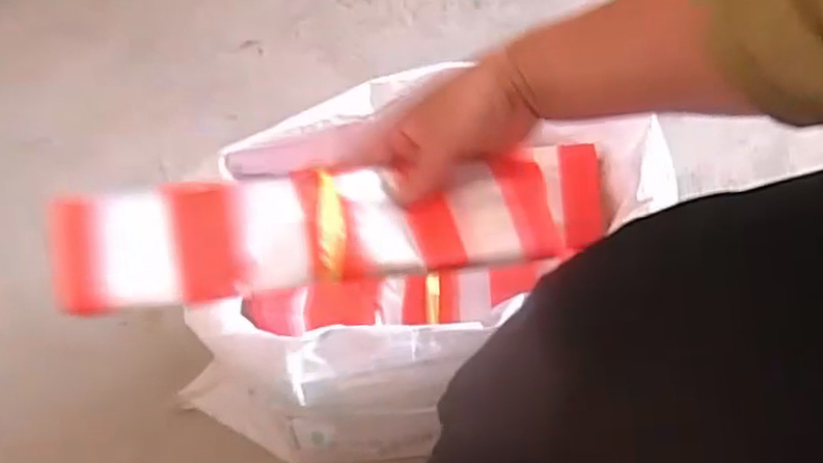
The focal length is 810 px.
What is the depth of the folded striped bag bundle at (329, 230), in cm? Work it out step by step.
Edge pixels: (53, 258), (604, 202)
Actual size ≈ 35.4 cm
Size in pixels = sqrt((604 - 53)^2 + (258 - 202)^2) = 554 px
Depth = focal length * actual size / size in pixels = 810 * 35.4 / 554 = 51.8 cm
